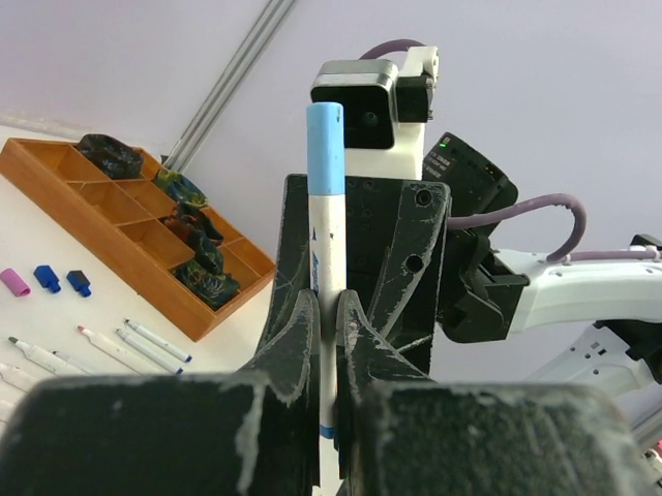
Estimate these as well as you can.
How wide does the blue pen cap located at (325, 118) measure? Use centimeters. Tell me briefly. Probably around 1.1 centimetres.
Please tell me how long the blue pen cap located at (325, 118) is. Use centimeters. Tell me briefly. Around 2.8 centimetres, longest side.
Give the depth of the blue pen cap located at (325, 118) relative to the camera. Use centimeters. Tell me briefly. About 12.3 centimetres from the camera.
